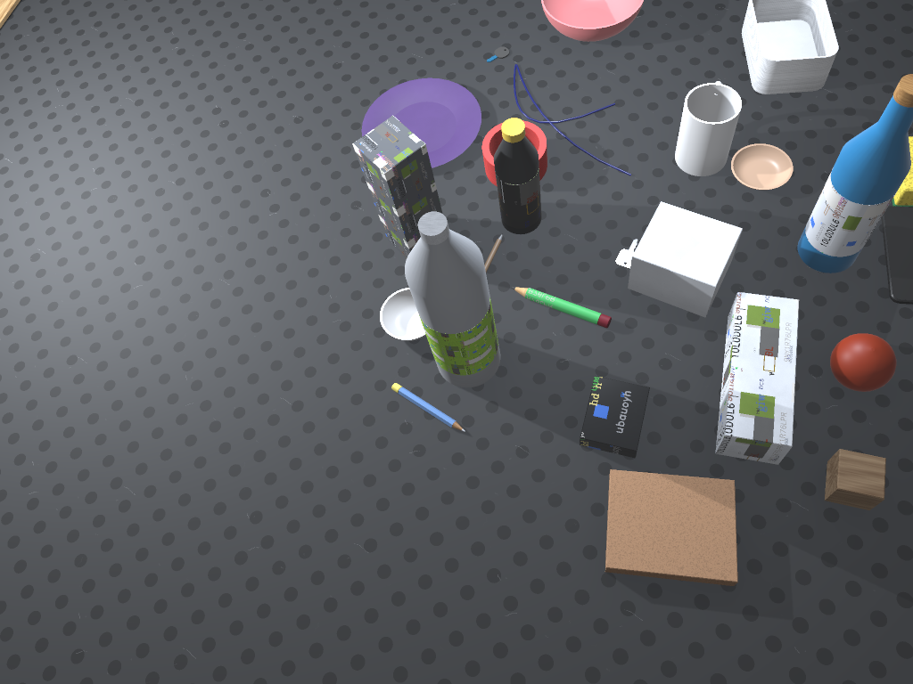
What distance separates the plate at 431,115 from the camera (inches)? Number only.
48.9

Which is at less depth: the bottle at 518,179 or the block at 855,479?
block

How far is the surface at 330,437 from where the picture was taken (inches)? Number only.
39.6

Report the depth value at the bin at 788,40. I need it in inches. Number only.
47.9

